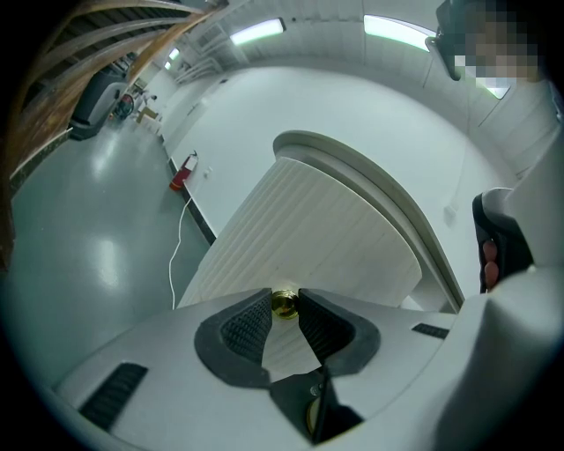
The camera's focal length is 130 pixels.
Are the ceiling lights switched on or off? Switched on
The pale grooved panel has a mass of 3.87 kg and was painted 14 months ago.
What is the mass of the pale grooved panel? The pale grooved panel has a mass of 3.87 kg.
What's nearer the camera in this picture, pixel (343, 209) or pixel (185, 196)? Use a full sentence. In the comparison between pixel (343, 209) and pixel (185, 196), the closer to the camera is pixel (343, 209).
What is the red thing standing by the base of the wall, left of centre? A fire extinguisher
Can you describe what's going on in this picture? A gripper with dark, textured fingers is at a brass-coloured knob on a pale, grooved panel. Around it is a bright room with white walls, a shiny grey-green floor and lit ceiling lights. Part of a person, with the face blurred out, is visible at the upper right.
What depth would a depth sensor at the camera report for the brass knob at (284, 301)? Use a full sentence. The camera sees the brass knob at (284, 301) at a depth of 9.3 centimeters.
